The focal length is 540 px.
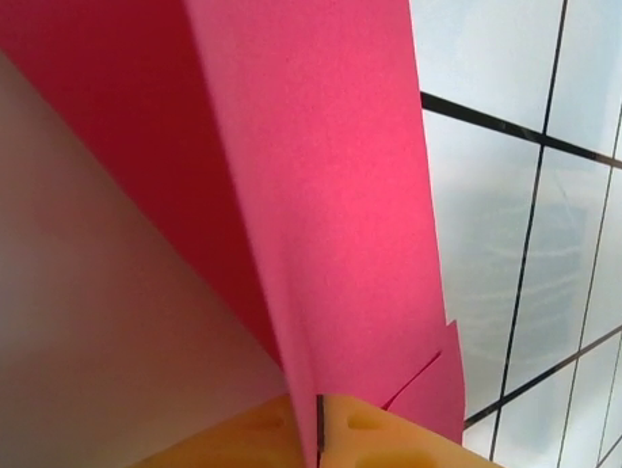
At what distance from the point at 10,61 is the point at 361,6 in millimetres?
67

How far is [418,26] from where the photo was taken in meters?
0.123

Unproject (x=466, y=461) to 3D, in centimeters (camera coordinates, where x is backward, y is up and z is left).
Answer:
(-6.8, -2.9, -2.0)

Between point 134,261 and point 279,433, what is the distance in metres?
0.033

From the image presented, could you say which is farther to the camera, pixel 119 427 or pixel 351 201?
pixel 351 201

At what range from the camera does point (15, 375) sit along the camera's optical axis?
7.0 centimetres

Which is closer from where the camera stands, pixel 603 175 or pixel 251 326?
pixel 251 326

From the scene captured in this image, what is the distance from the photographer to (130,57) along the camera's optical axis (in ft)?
0.230

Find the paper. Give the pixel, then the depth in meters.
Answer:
[298, 155], 0.100 meters

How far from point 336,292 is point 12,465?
0.066m

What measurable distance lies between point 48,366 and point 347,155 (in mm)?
67

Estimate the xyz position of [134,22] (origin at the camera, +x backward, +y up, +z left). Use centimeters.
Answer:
(-6.9, 2.8, 2.3)

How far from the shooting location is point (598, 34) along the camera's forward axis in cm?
21.8

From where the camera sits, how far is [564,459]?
0.294 meters

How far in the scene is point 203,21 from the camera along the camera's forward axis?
7.8 centimetres

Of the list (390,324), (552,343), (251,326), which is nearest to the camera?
(251,326)

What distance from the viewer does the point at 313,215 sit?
106mm

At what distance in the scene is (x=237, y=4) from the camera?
0.084 metres
